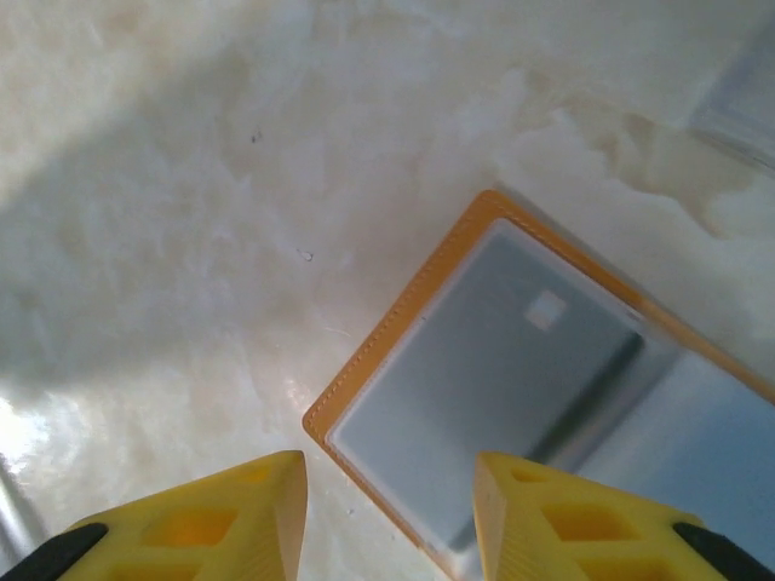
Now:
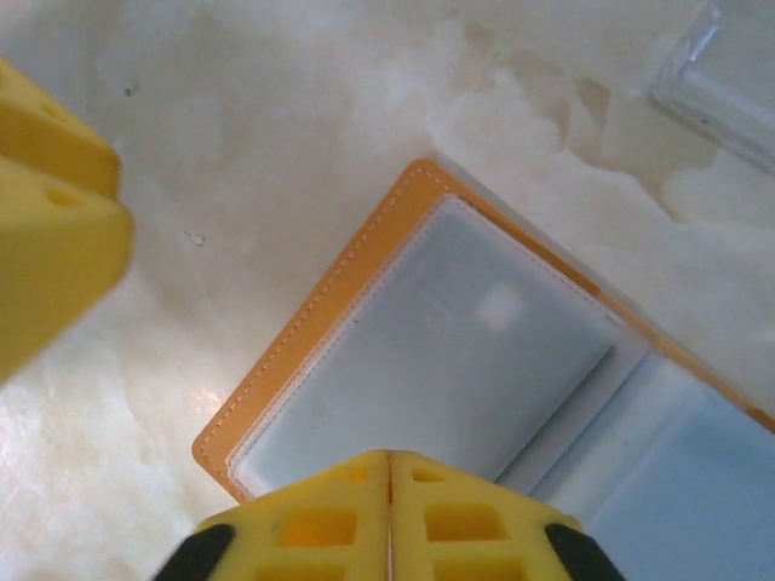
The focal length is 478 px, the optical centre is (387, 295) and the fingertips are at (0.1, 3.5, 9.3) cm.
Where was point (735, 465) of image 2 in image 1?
[759, 448]
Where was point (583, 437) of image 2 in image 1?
[619, 422]
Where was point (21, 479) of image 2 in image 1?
[175, 441]
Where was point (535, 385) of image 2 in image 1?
[578, 377]
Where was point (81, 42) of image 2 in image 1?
[218, 102]
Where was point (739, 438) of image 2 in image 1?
[763, 425]
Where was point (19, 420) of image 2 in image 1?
[173, 395]
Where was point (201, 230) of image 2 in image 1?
[310, 248]
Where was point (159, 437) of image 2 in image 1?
[277, 412]
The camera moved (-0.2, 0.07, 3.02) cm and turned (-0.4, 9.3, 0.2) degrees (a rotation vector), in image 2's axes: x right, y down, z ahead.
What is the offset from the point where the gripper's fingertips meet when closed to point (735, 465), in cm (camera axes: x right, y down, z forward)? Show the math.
Match in image 1: (759, 448)
Lens distortion: small
With the camera's turn undone = (759, 448) rotated by (0.4, -9.3, -0.2) degrees = (647, 428)
Shift in x = 647 - 735 = -88 px
Pixels from centre = 647 - 387 = 260 px
Depth = (focal length × move right - pixels from centre × move ahead) / shift = (478 × (-0.2) - 260 × 3.02) / (-88) = (-95.6 - 785.2) / (-88) = -880.8 / (-88) = 10.0 cm
Right of the camera = (x - centre x) × depth / focal length = (735 - 387) × 10.0 / 478 = 7.3 cm
Down from the camera = (y - centre y) × depth / focal length = (465 - 295) × 10.0 / 478 = 3.6 cm
From the fingertips = (right, down, depth) - fingertips = (7.3, 3.6, 10.0) - (0.1, 3.5, 9.3) = (7.2, 0.1, 0.7) cm
Between the fingers? no
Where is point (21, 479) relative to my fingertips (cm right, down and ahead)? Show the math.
Match in image 1: (175, 441)
Lens distortion: small
With the camera's turn undone = (175, 441) rotated by (0.4, -9.3, -0.2) degrees = (75, 452)
Shift in x = 75 - 21 = 54 px
Pixels from centre = 75 - 387 = -312 px
Depth = (focal length × move right - pixels from centre × move ahead) / shift = (478 × (-0.2) - (-312) × 3.02) / 54 = (-95.6 - (-942.24)) / 54 = 846.64 / 54 = 15.7 cm
Right of the camera ≈ -12.2 cm
Down from the camera ≈ 6.1 cm
From the fingertips = (right, down, depth) - fingertips = (-12.2, 6.1, 15.7) - (0.1, 3.5, 9.3) = (-12.3, 2.6, 6.4) cm
Between the fingers? no
